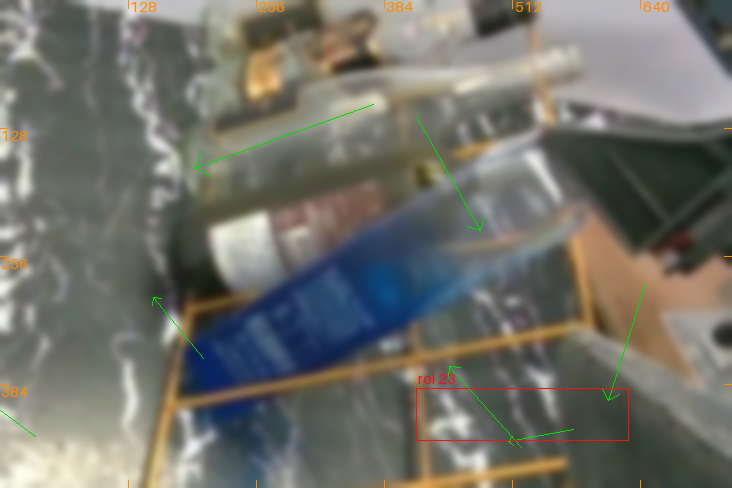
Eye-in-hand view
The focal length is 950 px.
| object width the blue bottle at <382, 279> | 0.06 m |
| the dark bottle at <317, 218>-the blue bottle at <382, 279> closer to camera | The blue bottle |
